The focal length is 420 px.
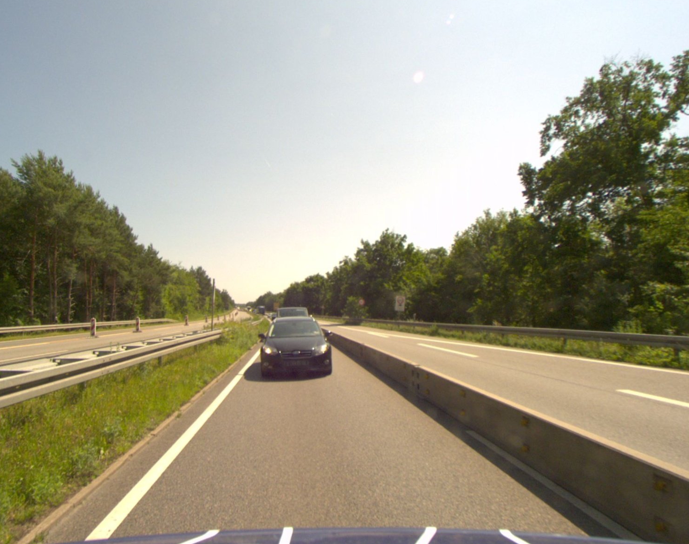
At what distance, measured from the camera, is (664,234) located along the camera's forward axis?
67.1 feet

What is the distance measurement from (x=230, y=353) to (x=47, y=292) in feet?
118

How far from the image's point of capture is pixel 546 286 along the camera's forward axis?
129 feet

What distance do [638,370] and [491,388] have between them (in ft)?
16.1

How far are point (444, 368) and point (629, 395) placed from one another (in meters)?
4.52

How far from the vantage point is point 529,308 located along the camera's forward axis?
38680mm

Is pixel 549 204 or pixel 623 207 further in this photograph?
pixel 623 207

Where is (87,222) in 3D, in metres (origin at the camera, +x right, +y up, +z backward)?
(-20.90, 3.98, -32.29)

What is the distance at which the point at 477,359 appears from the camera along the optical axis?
47.1 ft

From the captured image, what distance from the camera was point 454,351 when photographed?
55.9 ft

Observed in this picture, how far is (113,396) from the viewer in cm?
628

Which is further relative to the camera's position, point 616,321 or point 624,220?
point 624,220

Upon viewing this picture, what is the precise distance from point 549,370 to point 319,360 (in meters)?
6.05

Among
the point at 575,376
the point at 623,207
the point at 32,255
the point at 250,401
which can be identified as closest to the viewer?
the point at 250,401

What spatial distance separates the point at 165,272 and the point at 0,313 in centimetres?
3612

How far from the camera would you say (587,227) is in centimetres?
3503

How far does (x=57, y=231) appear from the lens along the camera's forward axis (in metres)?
36.5

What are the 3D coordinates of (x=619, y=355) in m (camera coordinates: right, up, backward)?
(7.74, -2.47, -13.09)

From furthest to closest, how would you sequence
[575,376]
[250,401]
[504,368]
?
[504,368], [575,376], [250,401]

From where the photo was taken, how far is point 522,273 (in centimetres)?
4336

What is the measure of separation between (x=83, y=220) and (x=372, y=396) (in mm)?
34629

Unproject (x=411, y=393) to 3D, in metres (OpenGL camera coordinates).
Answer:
(1.20, -2.30, -7.95)

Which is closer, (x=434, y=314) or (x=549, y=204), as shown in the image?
(x=549, y=204)
